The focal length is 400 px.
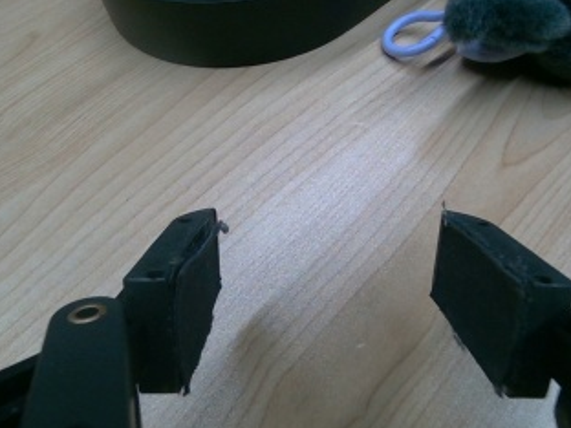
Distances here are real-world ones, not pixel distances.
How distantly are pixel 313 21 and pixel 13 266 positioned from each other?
0.504 feet

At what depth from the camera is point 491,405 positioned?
10.5cm

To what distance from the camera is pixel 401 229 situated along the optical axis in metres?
0.134

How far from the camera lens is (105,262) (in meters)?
0.136

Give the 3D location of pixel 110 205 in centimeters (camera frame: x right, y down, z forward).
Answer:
(-6.5, -0.3, 14.9)

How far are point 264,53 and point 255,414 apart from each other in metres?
0.146

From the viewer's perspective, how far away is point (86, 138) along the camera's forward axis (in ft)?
0.552

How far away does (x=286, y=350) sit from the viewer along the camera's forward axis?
0.116 meters

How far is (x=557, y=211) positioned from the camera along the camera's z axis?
0.133 metres

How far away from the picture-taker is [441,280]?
0.094m

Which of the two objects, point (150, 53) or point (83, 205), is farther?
point (150, 53)

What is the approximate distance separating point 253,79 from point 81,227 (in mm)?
95

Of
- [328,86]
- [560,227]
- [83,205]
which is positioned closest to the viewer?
[560,227]

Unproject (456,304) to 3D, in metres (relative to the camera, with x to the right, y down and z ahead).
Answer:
(0.038, 0.020, 0.088)

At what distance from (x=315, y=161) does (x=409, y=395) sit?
3.37 inches

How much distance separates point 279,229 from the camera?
0.138 metres

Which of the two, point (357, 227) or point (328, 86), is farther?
point (328, 86)
